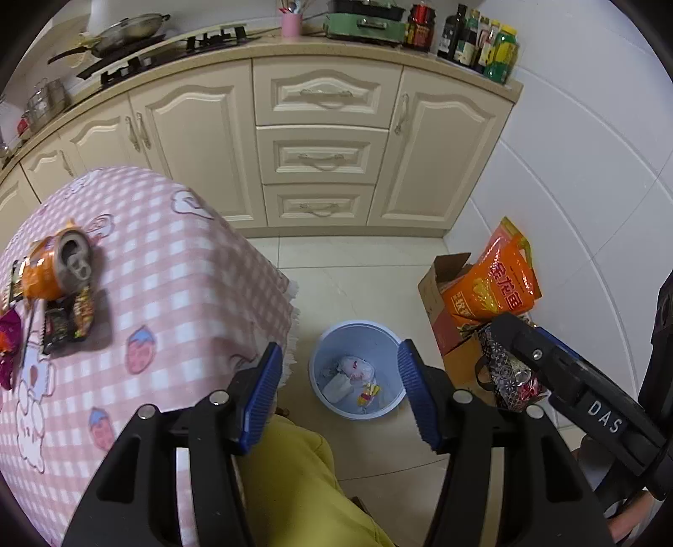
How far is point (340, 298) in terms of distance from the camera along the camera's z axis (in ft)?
3.21

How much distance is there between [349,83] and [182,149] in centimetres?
55.4

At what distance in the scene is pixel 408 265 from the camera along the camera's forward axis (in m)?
1.09

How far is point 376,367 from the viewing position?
0.78m

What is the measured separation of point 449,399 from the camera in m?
0.08

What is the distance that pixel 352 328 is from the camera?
0.66 meters

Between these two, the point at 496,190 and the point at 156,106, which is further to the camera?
the point at 496,190

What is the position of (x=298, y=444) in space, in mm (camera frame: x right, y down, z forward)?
(-53, 216, 292)

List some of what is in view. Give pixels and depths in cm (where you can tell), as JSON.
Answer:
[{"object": "patterned carrier bag", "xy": [509, 370], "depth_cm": 56.2}, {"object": "pink checked table", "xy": [168, 273], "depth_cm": 15.6}, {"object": "white crumpled bag", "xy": [357, 365], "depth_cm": 79.5}, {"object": "orange bag", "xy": [491, 286], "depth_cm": 73.2}, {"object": "light blue bin", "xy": [357, 326], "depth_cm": 65.1}, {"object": "orange drink can", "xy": [54, 269]}]

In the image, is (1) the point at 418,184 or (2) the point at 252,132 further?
(1) the point at 418,184

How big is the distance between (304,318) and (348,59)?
84.3 cm

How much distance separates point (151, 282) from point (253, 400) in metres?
0.13

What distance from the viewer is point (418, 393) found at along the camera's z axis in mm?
88

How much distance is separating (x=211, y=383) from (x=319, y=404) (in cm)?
72.2

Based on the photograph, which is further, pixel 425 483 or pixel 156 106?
pixel 425 483

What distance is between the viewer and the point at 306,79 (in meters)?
0.54

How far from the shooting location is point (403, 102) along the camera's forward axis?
1.992 feet

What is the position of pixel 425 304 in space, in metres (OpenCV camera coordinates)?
(0.337, 0.091, 0.970)
